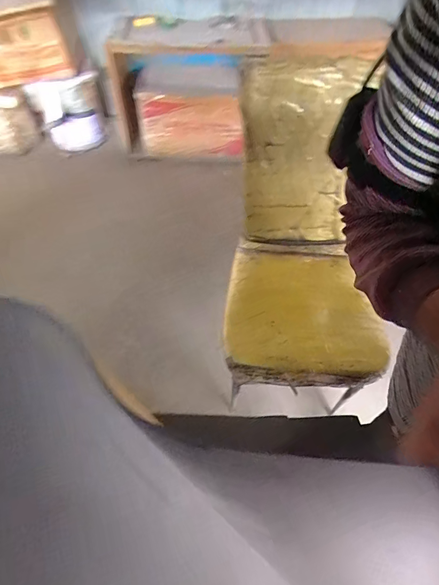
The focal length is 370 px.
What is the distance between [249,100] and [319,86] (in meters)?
0.14

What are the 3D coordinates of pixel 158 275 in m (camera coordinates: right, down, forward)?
(-0.278, -0.076, 1.674)

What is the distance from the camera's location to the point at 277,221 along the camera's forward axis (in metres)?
0.93

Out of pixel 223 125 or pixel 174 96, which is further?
pixel 223 125

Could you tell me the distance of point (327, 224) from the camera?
3.025 ft

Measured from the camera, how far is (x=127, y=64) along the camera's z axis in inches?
64.76

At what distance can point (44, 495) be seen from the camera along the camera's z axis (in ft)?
2.70

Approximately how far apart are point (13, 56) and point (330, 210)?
1623mm

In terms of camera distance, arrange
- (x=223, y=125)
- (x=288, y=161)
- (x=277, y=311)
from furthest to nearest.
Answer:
(x=223, y=125) > (x=277, y=311) > (x=288, y=161)

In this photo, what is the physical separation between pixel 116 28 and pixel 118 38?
0.131 feet

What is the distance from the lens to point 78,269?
1.67 metres

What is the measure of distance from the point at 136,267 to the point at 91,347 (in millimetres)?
414

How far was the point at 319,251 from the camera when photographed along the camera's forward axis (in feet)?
3.25

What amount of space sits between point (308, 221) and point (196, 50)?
122.6 cm

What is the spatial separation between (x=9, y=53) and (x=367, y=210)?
6.280 feet

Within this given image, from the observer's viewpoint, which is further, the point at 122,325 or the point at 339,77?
the point at 122,325

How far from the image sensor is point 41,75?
1788mm

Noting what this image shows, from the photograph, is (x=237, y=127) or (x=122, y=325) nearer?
(x=122, y=325)

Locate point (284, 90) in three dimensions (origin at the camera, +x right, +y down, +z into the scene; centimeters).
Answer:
(12.8, -39.6, 72.1)

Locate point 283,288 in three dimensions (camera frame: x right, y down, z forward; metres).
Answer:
(0.165, -0.010, 0.954)

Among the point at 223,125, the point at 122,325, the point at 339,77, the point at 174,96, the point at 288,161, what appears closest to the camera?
the point at 339,77

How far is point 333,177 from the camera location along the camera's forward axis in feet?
2.71

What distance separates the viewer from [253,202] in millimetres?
884
